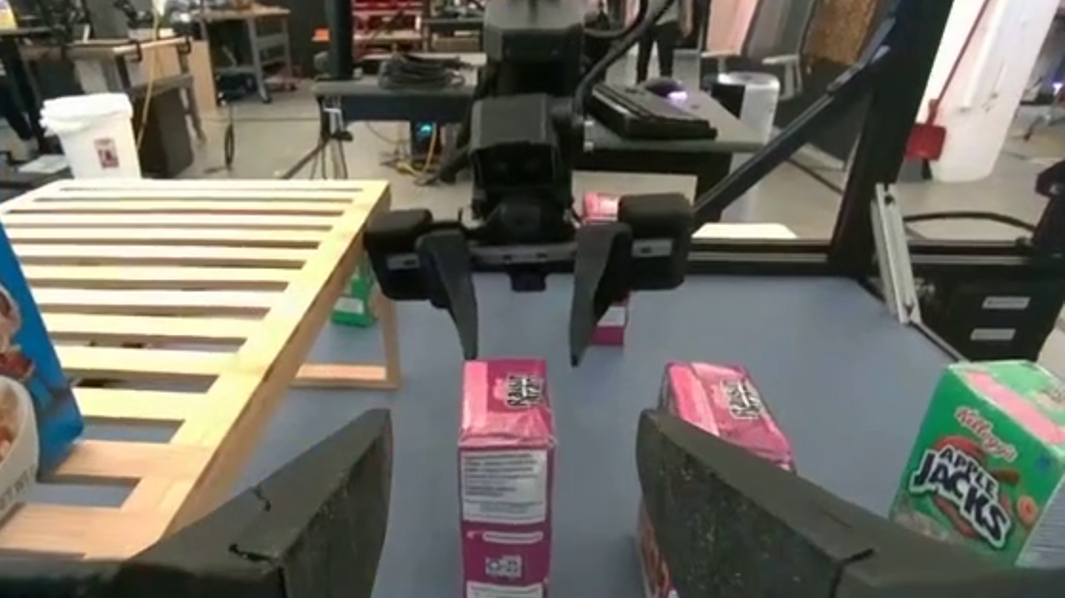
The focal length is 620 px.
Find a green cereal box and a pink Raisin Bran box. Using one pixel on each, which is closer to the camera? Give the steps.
Green cereal box: pixel (978, 499), depth: about 28.7 cm
Pink Raisin Bran box: pixel (507, 442), depth: about 25.8 cm
Compare the depths: 25.8 < 28.7
Closer to the camera: pink Raisin Bran box
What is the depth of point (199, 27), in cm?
536.9
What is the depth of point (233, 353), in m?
0.235
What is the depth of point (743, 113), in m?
1.538
